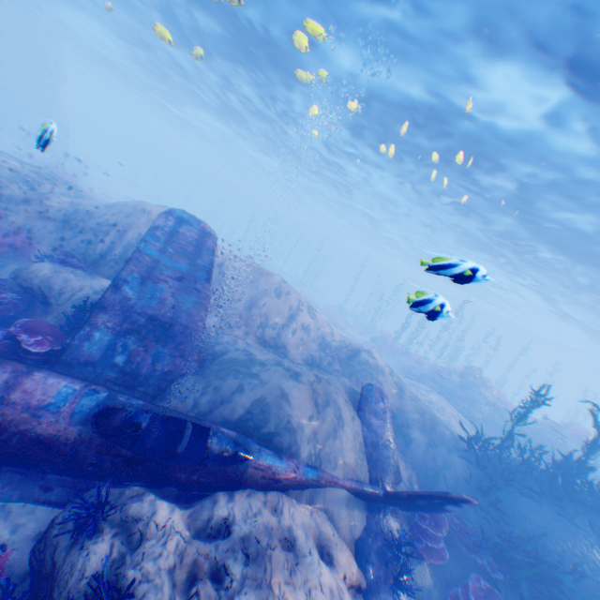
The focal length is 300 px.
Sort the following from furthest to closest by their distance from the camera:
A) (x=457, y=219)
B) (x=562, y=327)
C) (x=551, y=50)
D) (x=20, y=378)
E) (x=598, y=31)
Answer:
(x=562, y=327)
(x=457, y=219)
(x=551, y=50)
(x=598, y=31)
(x=20, y=378)

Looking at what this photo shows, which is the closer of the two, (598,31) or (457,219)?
(598,31)

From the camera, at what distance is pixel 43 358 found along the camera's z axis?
6102 mm

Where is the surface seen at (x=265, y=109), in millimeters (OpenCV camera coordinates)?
(-2627, -14646, 23031)

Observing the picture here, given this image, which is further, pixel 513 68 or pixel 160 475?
pixel 513 68

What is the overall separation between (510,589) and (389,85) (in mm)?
17328

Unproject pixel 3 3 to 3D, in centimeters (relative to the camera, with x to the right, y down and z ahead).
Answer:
(-3027, -3027, 3061)

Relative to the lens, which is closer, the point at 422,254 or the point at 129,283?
the point at 129,283

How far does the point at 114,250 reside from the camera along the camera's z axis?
10391 millimetres

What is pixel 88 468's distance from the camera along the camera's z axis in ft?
15.2

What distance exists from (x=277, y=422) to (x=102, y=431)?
10.0ft

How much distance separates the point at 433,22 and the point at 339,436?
484 inches

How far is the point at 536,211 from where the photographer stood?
16125mm

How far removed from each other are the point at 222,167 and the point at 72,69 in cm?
3023

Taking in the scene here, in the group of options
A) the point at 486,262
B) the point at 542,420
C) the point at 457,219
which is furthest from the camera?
the point at 486,262

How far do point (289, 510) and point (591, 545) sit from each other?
898 cm

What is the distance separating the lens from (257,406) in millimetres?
6426

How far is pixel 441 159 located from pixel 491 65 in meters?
7.06

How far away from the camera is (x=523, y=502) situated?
28.5ft

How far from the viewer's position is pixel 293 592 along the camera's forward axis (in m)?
4.00

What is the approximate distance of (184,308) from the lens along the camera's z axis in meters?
7.85

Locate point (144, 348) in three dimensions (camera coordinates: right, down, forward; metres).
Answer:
(-3.54, 1.10, 6.85)

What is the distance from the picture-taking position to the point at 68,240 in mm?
10219
